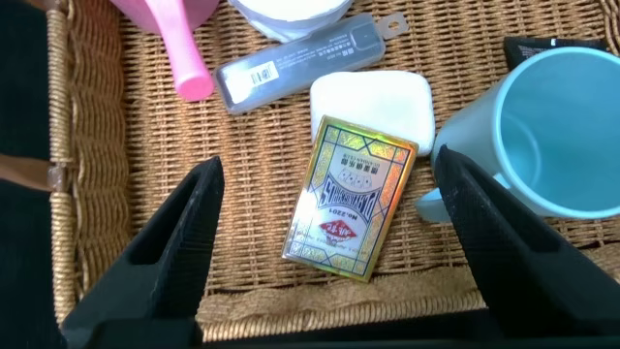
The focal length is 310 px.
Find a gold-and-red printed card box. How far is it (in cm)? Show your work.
Location: (351, 198)
Edges: (327, 271), (370, 129)
Apparent size = √((370 - 327)² + (271 - 129)²) = 148 px
Physical size ≈ 10.0 cm
Distance from the camera = focal length × physical size / apparent size = 310 × 10.0 / 148 = 20.9 cm
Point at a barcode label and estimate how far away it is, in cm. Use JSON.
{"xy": [263, 74], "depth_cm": 22.8}
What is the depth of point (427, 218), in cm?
20.0
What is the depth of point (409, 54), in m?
0.245
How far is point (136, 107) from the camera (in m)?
0.241
